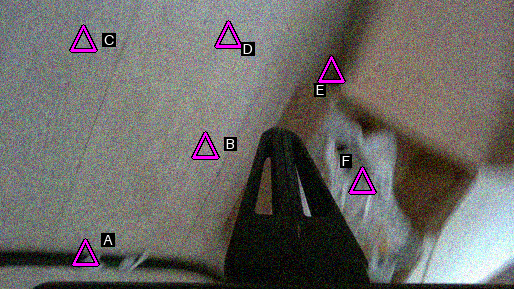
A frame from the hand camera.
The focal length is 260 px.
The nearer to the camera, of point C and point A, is point C.
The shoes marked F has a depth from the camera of 15.9 inches.
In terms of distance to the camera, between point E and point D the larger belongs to point E.
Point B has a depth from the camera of 17.3 inches.
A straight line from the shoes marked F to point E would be 7.6 inches long.
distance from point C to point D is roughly 7.7 inches
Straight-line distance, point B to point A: 10.7 inches.
